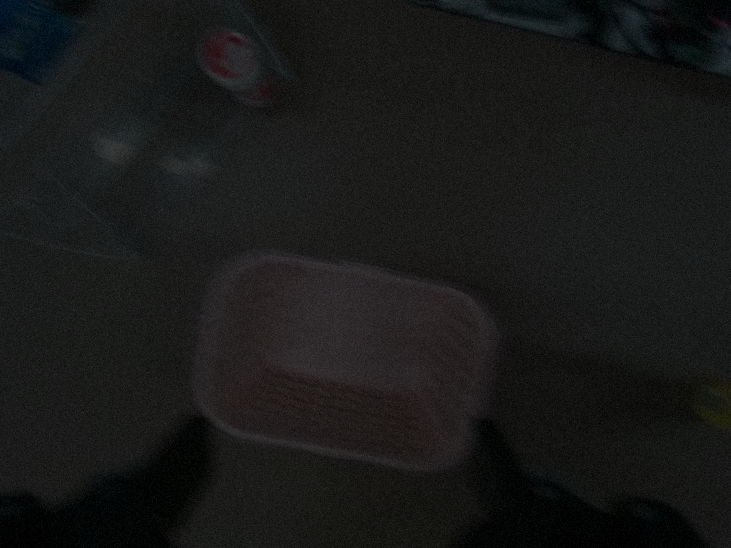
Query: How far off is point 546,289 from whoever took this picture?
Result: It's about 23.9 inches away.
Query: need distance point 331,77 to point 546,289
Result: It comes to 15.9 inches.
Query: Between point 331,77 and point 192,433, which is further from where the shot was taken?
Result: Point 331,77 is deeper.
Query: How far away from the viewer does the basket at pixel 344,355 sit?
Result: Roughly 24.0 inches from the viewpoint.
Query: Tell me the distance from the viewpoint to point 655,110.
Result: I'd say 22.8 inches.
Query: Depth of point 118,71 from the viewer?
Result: Depth: 22.3 inches.
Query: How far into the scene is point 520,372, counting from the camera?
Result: Maybe 24.4 inches.
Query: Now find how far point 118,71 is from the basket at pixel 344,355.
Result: 18.7 inches
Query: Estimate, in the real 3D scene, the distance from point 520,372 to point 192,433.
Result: Around 22.3 inches, point to point.
